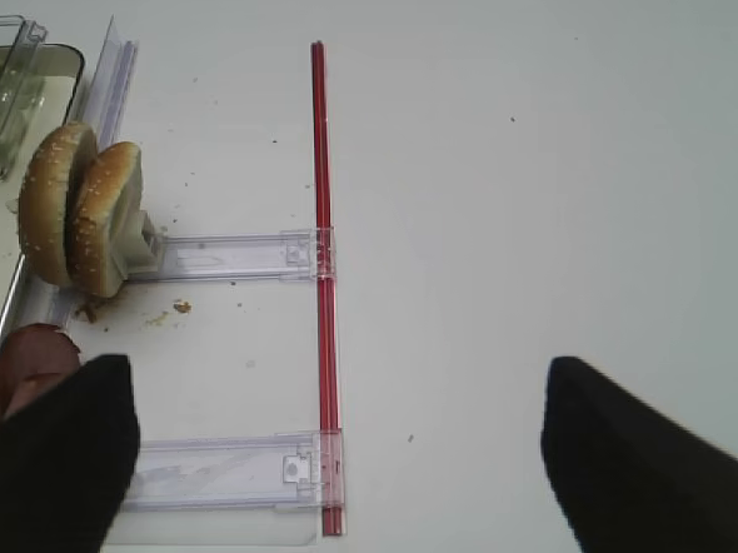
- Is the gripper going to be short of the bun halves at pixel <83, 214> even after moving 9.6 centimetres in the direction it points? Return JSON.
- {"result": true}
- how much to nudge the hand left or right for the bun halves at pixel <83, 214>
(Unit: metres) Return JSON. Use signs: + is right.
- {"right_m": -0.117}
